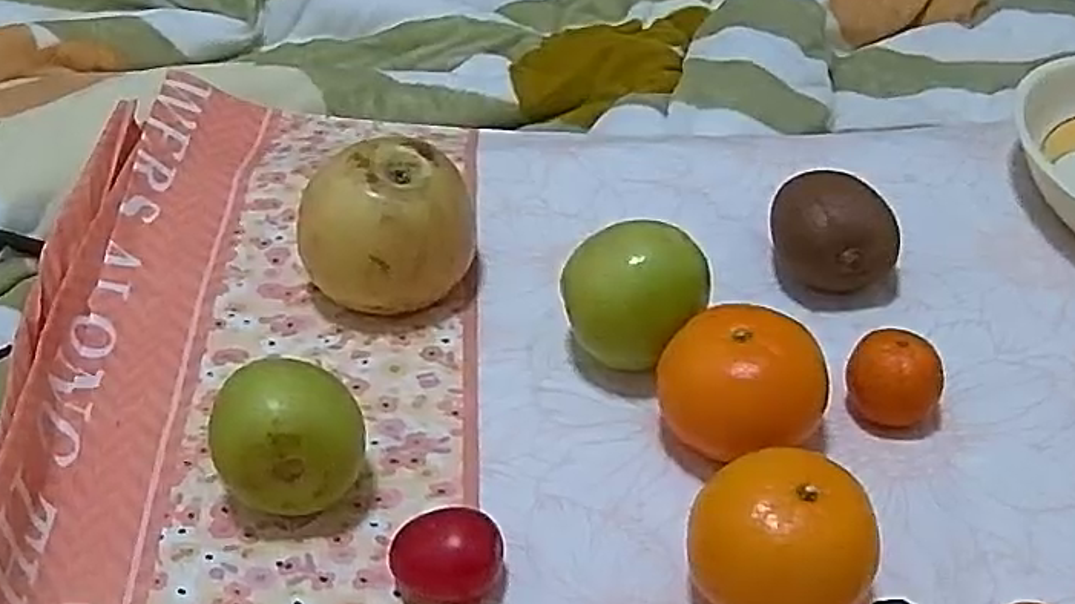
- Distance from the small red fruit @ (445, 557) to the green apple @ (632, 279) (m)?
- 0.123m
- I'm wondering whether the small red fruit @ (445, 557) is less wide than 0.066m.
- Yep
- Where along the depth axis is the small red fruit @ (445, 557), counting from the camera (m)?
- 0.344m
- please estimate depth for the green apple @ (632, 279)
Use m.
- 0.402m
